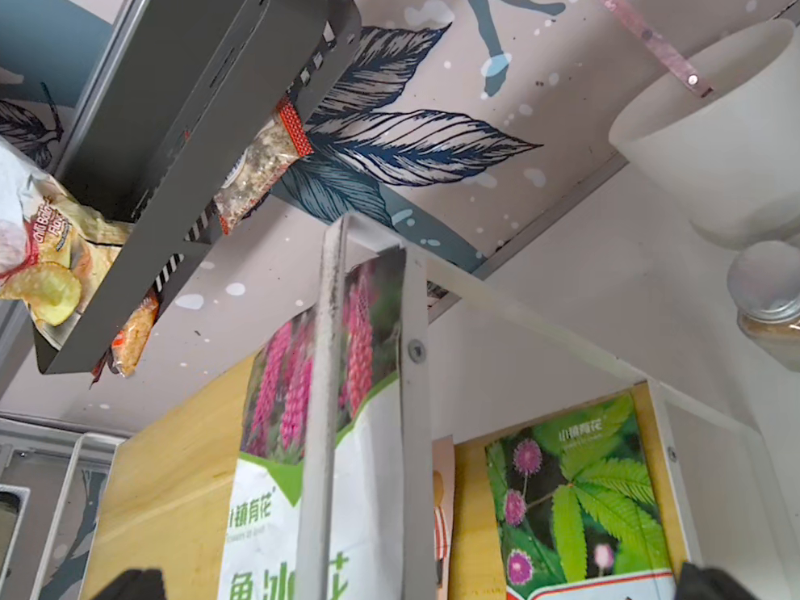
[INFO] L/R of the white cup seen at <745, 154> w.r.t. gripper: Right.
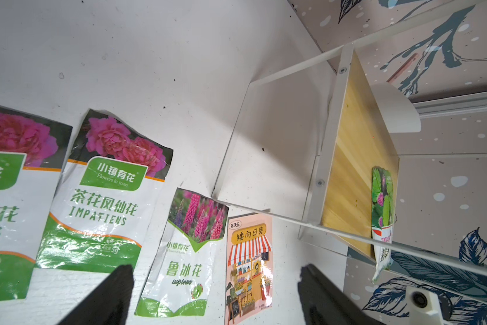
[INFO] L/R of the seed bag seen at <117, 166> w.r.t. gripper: Left.
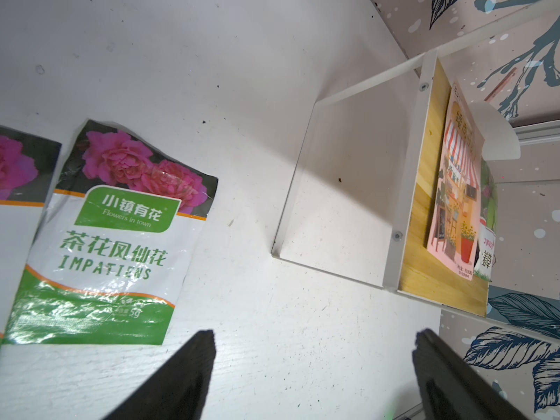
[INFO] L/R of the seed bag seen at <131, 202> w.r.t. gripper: Left.
